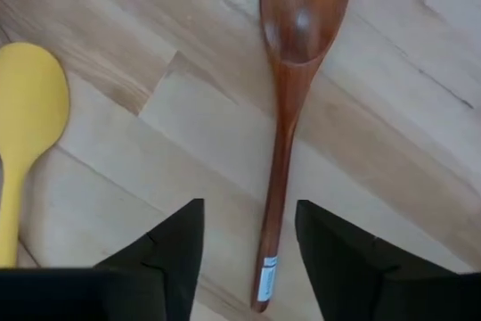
1. from the fingertips, is the dark wooden spoon near (299, 21) under 40 millimeters away
a. Yes
b. No
b.
2. To aim at the handle near (262, 292), where should the TCP go, across and up or down?
a. right by 14 millimeters, down by 91 millimeters
b. right by 14 millimeters, up by 91 millimeters
a.
3. What distance along the pointing axis separates the jaws from the handle near (262, 292)?
a. 31 millimeters
b. 83 millimeters
c. 19 millimeters
d. 51 millimeters
d.
